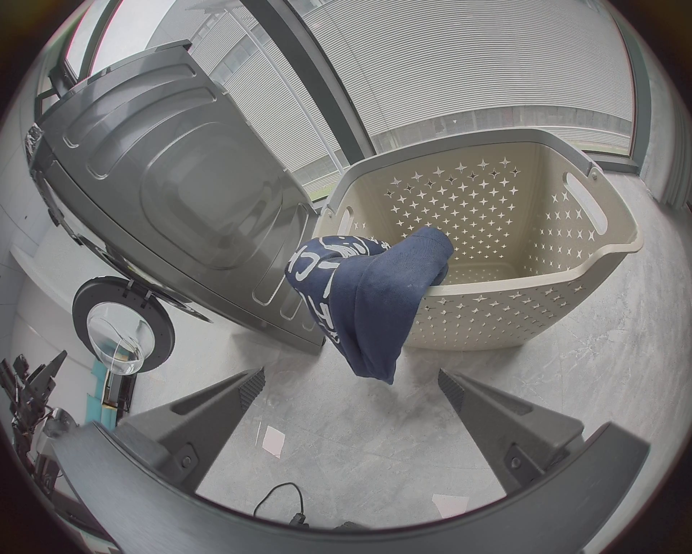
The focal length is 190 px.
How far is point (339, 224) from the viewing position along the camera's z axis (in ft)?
0.94

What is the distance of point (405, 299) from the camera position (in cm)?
12.9

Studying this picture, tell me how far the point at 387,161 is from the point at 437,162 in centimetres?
8.6

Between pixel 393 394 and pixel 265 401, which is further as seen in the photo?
pixel 265 401

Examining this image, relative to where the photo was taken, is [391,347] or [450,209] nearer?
[391,347]

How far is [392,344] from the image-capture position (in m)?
0.16

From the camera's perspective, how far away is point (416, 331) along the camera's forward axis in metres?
0.30

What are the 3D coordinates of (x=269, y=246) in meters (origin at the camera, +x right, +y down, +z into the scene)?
(-0.167, -0.066, 0.389)

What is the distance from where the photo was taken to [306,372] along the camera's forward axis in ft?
1.72

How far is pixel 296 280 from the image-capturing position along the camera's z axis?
7.53 inches

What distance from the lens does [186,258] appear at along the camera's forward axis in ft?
0.78

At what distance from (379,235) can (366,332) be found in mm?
279

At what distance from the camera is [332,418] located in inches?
16.32

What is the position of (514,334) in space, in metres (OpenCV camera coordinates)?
(0.288, 0.099, 0.244)

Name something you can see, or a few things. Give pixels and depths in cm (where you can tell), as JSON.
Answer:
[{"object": "basket", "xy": [504, 137]}, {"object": "shirt", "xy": [368, 303], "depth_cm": 14.8}]

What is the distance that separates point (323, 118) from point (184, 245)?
0.65 meters

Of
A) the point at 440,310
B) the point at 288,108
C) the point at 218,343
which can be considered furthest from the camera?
the point at 218,343

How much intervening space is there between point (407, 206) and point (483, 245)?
0.21 metres
